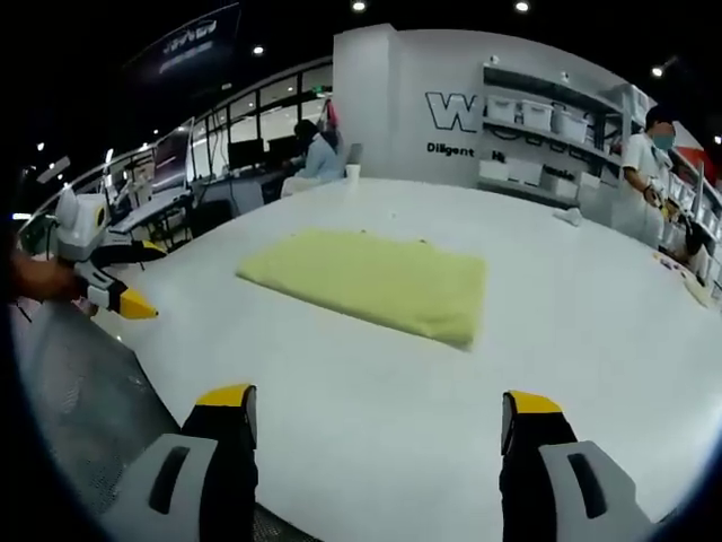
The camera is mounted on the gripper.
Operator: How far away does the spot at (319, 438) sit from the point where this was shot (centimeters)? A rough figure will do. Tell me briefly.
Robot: It's about 15 cm away.
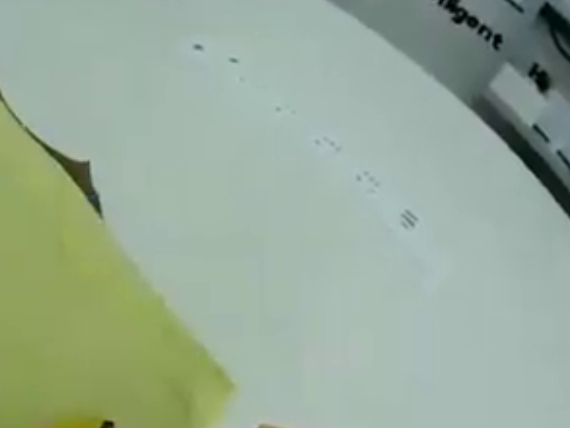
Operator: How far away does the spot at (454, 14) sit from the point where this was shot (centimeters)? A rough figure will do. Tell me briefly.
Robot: It's about 208 cm away.
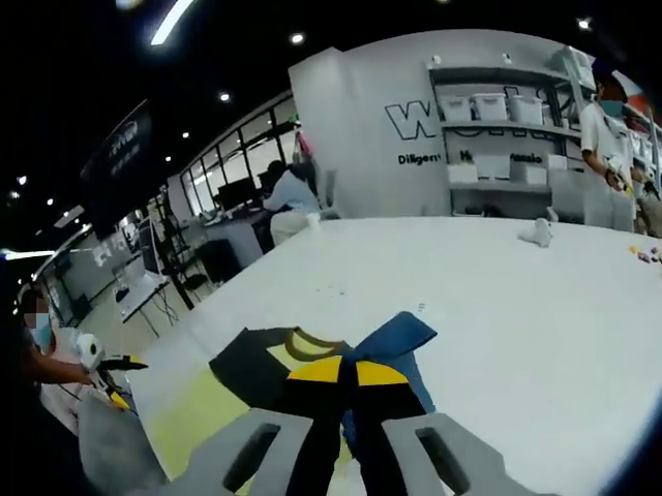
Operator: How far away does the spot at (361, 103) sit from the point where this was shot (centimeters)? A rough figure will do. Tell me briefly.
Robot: It's about 217 cm away.
